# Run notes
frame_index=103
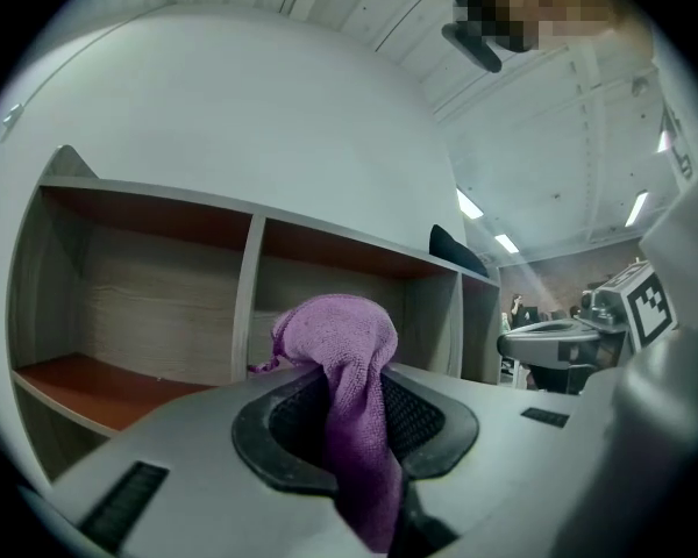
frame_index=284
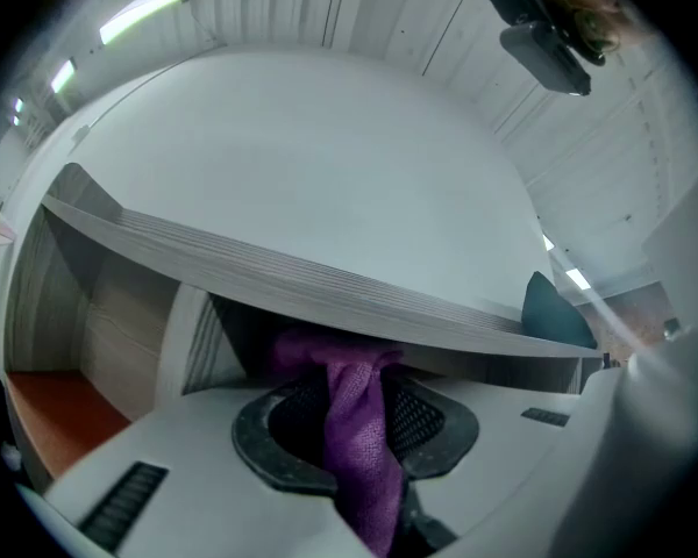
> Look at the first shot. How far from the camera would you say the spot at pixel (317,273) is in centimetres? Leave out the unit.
29.5
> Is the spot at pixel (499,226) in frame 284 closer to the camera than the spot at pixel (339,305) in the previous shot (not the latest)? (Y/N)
N
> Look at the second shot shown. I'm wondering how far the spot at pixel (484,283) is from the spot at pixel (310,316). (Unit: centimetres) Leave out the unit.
31.3
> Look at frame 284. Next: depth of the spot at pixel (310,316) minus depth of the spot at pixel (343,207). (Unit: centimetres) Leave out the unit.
-17.7
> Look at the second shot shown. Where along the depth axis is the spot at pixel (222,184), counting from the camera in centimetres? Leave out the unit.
20.3
